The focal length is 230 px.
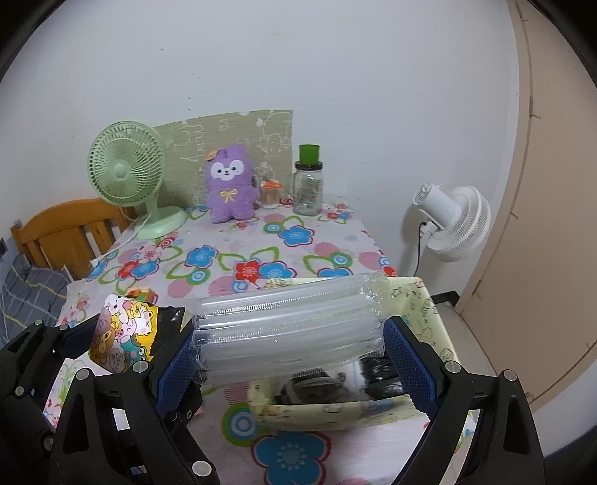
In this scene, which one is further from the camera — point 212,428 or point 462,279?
point 462,279

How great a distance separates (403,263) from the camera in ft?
3.163

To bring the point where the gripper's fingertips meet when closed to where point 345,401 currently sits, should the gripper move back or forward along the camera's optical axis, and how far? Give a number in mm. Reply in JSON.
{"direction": "forward", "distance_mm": 86}

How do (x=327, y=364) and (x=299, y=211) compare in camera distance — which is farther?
(x=299, y=211)

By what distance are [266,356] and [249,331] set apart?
0.014 m

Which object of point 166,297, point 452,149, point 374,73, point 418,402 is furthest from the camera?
point 452,149

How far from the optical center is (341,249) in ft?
1.588

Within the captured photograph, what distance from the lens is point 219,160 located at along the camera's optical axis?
56.5 cm

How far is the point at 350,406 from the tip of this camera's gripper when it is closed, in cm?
8.8

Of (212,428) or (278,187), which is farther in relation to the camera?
(278,187)

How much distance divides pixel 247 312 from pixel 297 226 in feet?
1.554

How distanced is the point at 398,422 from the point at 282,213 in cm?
55.0

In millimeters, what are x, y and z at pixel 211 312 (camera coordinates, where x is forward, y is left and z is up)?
(102, 40, -27)

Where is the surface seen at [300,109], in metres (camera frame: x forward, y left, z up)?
(0.564, -0.011, 0.421)

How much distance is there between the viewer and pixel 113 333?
0.102 meters

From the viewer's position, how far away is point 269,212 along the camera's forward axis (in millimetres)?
627

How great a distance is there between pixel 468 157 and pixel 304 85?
706mm

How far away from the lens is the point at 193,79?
0.457 m

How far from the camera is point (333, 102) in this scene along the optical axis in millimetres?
560

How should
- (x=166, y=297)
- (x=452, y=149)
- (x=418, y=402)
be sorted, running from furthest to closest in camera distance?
(x=452, y=149) → (x=166, y=297) → (x=418, y=402)

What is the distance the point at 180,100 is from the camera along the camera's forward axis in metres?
0.487

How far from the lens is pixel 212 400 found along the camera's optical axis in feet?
0.742

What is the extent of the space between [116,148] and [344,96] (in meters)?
0.620

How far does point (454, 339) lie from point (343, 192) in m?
1.068

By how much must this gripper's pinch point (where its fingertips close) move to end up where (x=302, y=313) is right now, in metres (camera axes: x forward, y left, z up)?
(-0.026, -0.002, 0.010)

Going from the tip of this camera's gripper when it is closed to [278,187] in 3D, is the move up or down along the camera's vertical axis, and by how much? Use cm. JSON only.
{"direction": "up", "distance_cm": 21.3}

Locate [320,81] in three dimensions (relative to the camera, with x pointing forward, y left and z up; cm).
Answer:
(51.9, -6.9, 49.8)
